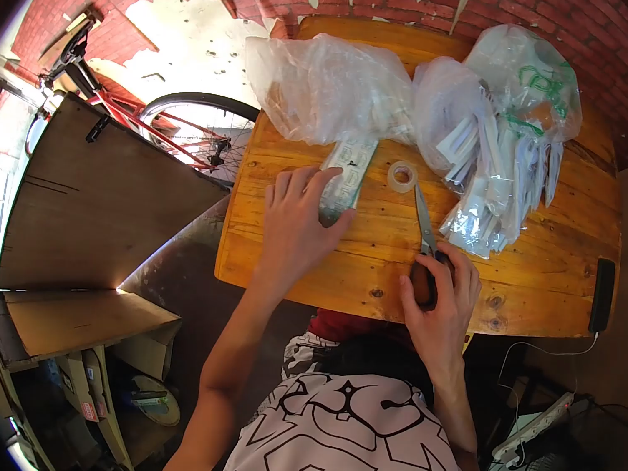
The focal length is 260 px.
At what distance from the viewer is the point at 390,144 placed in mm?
375

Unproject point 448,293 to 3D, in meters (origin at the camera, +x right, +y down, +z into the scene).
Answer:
(0.155, 0.068, 0.265)

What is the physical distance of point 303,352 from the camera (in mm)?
495

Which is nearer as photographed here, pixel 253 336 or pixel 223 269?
pixel 253 336

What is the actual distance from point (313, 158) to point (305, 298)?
0.216 metres

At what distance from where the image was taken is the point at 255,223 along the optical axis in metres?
0.396

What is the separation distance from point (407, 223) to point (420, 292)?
0.104 meters

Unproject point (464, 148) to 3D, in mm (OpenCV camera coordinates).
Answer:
(203, -121, 293)

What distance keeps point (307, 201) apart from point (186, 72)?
851mm

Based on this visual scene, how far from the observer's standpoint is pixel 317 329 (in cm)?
50.3

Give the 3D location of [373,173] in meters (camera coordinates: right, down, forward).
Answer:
(0.089, -0.095, 0.374)

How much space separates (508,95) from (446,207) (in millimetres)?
200

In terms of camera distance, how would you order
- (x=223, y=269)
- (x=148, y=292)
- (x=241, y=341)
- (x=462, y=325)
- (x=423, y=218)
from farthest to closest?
(x=148, y=292), (x=223, y=269), (x=423, y=218), (x=241, y=341), (x=462, y=325)

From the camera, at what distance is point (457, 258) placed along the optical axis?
286mm

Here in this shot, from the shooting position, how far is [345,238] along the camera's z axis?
37.4 cm

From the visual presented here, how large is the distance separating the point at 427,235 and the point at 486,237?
0.091 metres

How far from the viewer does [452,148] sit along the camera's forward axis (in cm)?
29.9

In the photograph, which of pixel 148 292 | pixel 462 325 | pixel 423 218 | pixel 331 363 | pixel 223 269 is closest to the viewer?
pixel 462 325

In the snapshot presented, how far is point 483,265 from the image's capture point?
331mm

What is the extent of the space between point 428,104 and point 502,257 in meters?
0.261

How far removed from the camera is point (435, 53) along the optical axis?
37.4 cm

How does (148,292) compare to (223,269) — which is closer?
(223,269)

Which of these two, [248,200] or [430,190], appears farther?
[248,200]
